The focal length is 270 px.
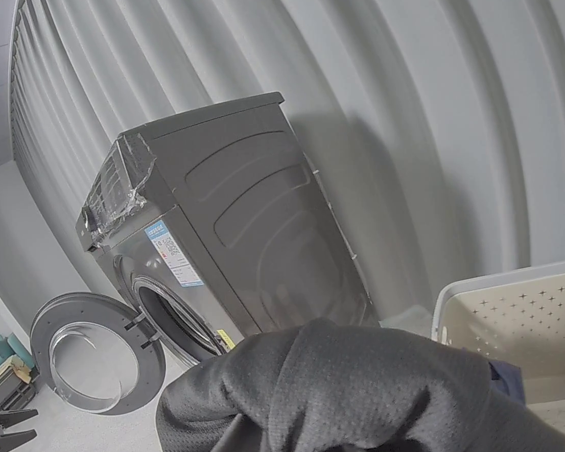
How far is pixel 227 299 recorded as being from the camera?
381 mm

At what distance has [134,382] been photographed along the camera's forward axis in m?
0.696

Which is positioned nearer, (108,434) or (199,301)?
(199,301)

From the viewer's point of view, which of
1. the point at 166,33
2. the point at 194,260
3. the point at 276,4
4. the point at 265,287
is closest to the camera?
the point at 194,260

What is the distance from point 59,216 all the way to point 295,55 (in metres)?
3.315

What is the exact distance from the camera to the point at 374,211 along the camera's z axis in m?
0.800

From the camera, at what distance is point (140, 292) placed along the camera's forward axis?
62.4 cm

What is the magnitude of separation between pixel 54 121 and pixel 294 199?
6.885 feet

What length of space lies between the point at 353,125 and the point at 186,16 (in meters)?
0.648

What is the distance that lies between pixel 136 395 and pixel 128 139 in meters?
0.812

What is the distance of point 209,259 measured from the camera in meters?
0.374

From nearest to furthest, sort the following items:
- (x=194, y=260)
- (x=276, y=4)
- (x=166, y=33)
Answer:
(x=194, y=260)
(x=276, y=4)
(x=166, y=33)

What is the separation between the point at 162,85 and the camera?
35.13 inches

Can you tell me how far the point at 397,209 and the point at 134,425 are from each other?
1433mm

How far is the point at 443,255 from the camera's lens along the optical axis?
708mm

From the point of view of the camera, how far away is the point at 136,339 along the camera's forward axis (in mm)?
684

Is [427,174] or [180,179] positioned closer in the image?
[180,179]

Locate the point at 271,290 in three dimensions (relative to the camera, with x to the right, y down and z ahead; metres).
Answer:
(-0.020, 0.111, 0.448)

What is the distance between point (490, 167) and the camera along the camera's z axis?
1.730 feet

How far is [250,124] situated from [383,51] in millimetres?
400

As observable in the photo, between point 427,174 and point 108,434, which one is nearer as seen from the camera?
point 427,174

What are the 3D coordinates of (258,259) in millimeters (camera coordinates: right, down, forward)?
(-41, 55, 442)

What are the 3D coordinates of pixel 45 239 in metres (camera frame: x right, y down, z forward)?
(-3.502, 0.131, 3.100)
